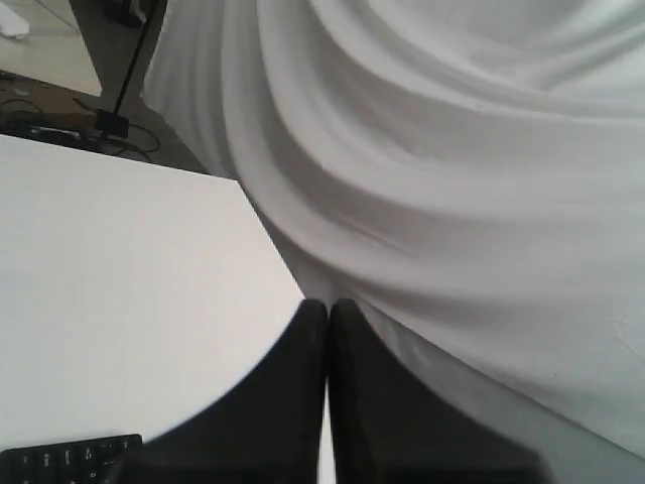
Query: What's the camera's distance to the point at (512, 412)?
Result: around 117.2 centimeters
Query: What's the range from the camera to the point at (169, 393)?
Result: around 65.4 centimeters
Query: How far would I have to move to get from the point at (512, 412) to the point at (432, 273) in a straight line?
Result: around 37.5 centimeters
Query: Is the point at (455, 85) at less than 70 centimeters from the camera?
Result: no
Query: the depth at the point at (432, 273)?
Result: around 132.5 centimeters
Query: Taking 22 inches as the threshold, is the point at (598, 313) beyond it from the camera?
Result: yes
